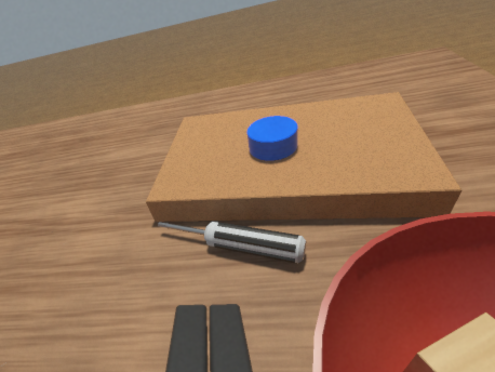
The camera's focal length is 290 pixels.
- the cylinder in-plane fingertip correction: 0.058 metres right, then 0.062 metres up
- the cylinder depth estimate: 0.254 metres
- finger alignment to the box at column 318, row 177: 0.091 metres right, then 0.031 metres up
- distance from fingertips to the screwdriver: 0.124 metres
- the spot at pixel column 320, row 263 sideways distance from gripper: 0.083 metres right
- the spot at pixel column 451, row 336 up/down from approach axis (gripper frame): 0.019 metres down
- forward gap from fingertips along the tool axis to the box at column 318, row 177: 0.151 metres
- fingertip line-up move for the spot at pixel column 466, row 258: 0.137 metres right, then 0.001 metres up
